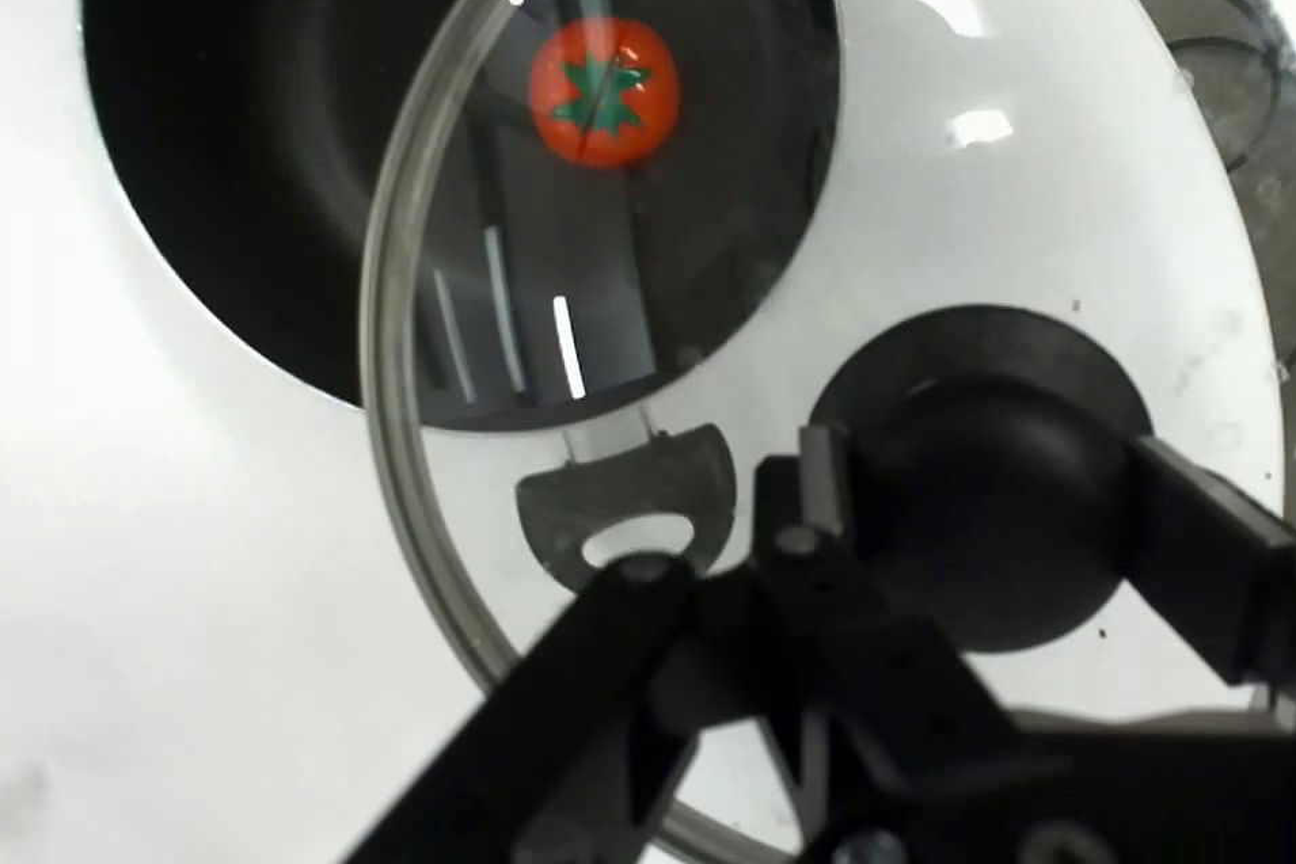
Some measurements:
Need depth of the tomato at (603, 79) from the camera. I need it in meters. It's about 0.379 m away.
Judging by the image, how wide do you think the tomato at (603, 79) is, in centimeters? Close to 5.8 cm.
